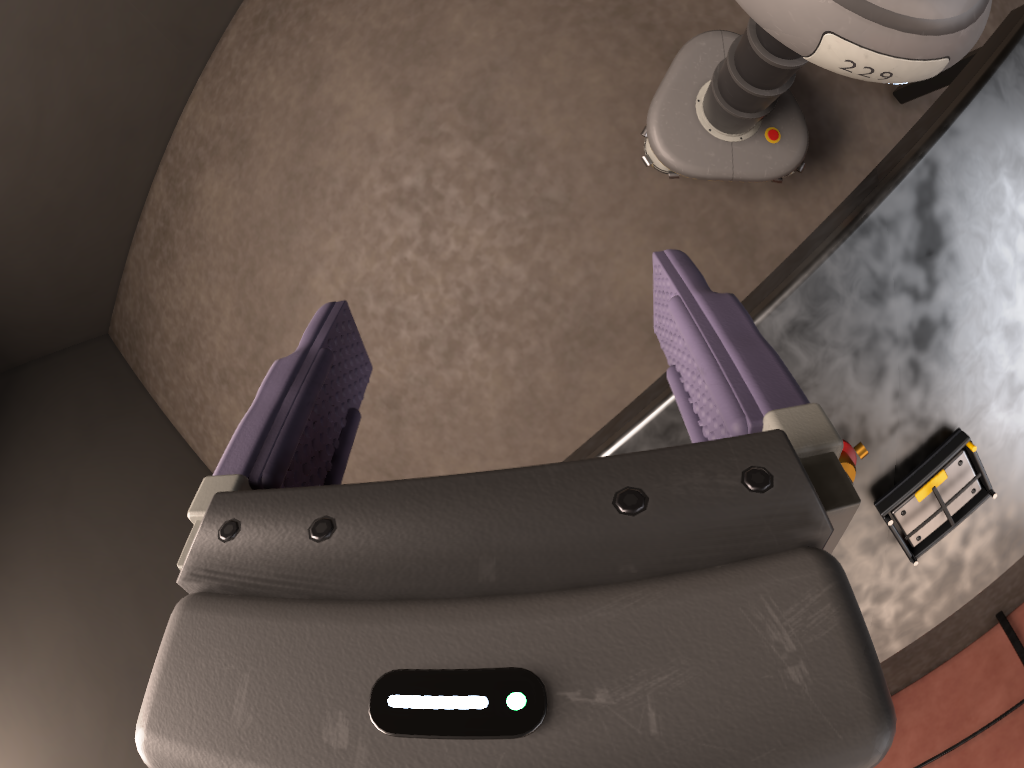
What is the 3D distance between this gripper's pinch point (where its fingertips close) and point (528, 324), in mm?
1647

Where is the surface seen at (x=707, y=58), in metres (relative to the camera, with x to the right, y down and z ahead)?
(0.553, -0.921, 1.105)

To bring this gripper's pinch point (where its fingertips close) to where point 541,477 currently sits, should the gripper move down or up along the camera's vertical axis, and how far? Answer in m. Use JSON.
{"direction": "down", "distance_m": 0.035}

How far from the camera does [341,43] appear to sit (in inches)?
62.76

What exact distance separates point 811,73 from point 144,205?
10.672 feet

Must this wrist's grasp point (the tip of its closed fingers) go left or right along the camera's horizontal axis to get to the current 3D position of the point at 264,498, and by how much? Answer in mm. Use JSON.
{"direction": "left", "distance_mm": 37}

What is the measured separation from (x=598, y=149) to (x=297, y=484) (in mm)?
1663

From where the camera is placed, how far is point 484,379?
6.252 feet

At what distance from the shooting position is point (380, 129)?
1683 mm

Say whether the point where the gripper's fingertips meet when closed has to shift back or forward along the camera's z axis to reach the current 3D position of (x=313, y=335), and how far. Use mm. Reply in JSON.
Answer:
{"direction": "back", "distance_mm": 20}

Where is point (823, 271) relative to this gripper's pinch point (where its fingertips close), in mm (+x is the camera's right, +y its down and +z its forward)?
(521, -165, 540)

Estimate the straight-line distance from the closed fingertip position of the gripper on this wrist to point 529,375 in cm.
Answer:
169.9

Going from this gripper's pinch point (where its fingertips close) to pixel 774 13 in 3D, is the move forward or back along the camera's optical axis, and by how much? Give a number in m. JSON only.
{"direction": "forward", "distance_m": 0.169}

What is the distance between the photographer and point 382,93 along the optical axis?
1.631m

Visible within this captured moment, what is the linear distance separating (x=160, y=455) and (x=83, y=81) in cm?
210.2

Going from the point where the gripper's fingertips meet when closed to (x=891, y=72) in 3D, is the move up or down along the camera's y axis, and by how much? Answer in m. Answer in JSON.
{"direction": "up", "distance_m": 0.275}

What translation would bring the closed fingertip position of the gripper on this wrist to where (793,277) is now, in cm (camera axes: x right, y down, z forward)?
(47.8, -15.7, 57.3)

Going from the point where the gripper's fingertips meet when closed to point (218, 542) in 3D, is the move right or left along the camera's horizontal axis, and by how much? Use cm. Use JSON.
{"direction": "left", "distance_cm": 4.3}

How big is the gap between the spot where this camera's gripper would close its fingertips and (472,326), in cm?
171.3

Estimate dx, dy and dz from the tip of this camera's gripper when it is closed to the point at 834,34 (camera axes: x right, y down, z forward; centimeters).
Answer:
(29.2, -29.1, 14.3)
